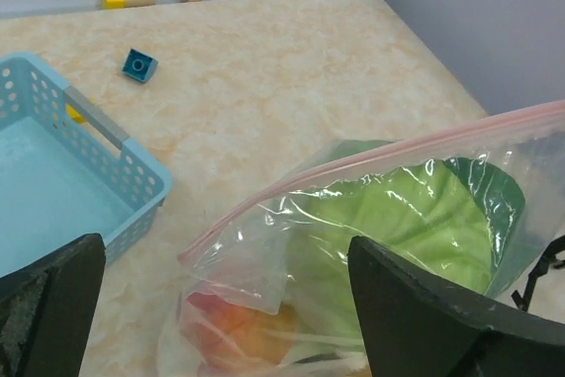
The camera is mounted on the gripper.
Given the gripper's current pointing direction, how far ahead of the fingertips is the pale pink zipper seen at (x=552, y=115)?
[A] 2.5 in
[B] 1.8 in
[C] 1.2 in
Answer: A
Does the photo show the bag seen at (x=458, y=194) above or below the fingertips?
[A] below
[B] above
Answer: B
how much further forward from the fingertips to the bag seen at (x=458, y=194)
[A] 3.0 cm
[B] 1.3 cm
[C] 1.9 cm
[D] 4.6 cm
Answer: A
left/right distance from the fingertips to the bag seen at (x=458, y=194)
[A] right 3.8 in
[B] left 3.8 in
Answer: A
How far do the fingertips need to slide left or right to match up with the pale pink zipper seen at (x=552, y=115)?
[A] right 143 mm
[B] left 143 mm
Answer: A
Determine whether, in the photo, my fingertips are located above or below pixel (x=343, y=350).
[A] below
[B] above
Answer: B
